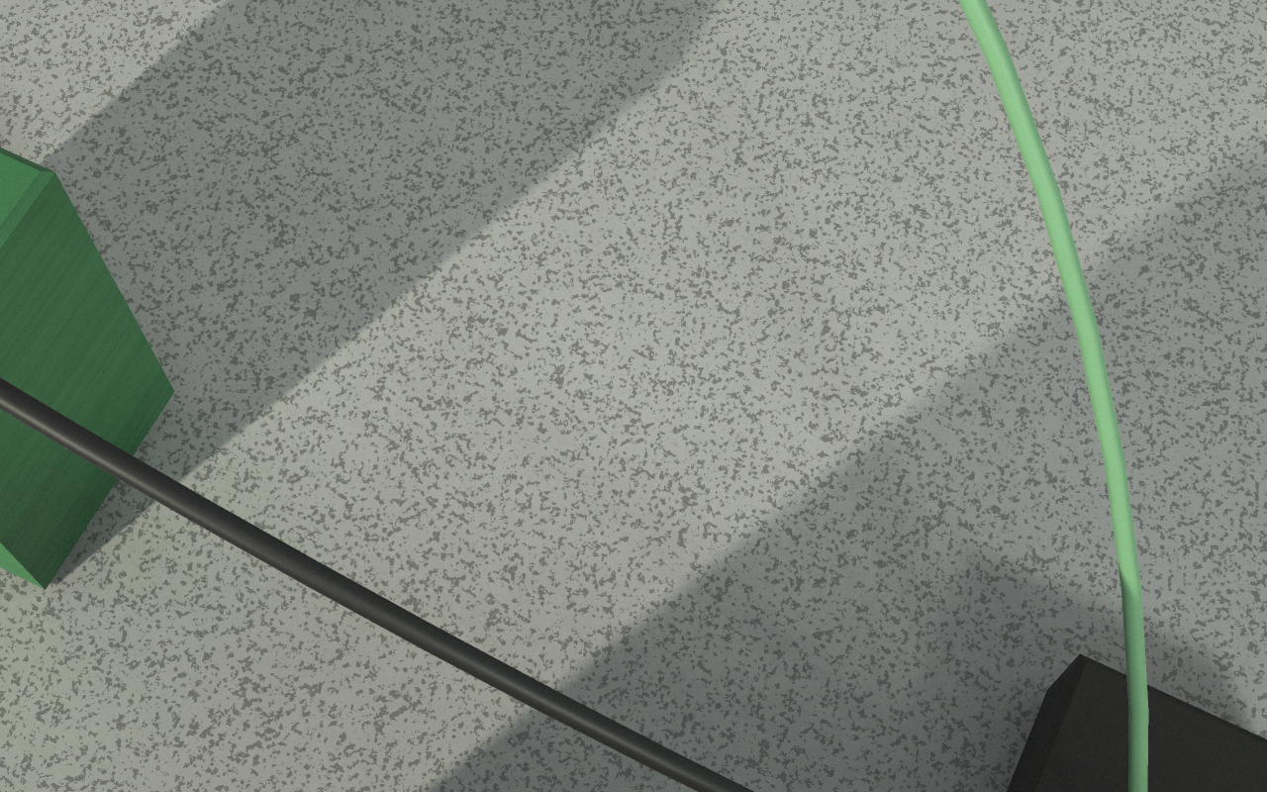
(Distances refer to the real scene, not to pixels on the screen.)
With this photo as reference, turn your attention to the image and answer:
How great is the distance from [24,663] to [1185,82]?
38.4 centimetres

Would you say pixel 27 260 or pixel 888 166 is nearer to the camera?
pixel 27 260

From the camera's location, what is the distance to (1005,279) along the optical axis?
52.7 cm

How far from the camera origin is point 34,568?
47.0 cm

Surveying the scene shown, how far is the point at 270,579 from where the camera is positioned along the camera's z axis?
0.487 m

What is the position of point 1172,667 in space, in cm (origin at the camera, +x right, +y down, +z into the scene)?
(14.5, 7.3, 48.0)

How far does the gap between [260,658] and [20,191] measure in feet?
0.485

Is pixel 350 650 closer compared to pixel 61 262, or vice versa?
pixel 61 262

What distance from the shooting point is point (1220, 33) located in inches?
22.19

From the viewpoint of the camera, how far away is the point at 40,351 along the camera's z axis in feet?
1.392

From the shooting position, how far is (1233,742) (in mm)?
432

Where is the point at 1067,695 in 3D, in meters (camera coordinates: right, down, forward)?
(0.107, 0.074, 0.437)

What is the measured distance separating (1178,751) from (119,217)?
0.333 meters

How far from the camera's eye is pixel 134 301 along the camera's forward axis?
20.47 inches

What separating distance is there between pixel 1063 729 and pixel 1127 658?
6.2cm

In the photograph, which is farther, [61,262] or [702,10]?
[702,10]

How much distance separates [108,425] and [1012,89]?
0.273m

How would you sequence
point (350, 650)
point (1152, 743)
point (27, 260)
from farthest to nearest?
point (350, 650), point (1152, 743), point (27, 260)

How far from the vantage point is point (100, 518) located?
493 millimetres

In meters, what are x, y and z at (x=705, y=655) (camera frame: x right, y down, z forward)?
(0.019, 0.070, 0.480)

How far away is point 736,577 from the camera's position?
0.489 m

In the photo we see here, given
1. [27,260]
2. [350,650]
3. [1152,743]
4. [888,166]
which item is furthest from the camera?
[888,166]

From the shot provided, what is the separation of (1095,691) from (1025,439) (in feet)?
0.303
